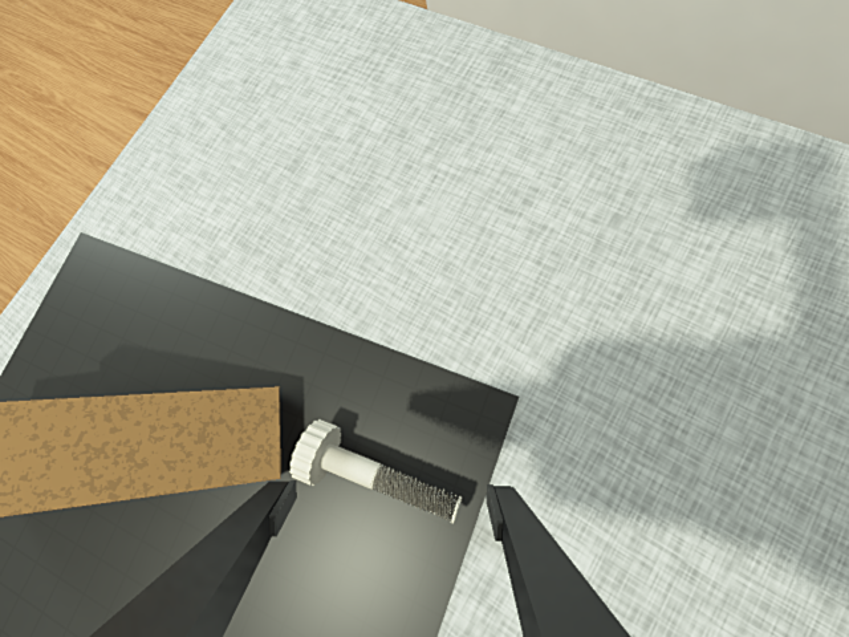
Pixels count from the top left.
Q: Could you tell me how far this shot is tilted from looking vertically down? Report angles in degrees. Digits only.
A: 17
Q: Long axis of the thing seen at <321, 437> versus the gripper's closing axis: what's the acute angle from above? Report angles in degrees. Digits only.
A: 18
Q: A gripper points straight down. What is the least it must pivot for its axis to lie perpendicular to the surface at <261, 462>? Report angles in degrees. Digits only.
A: 32
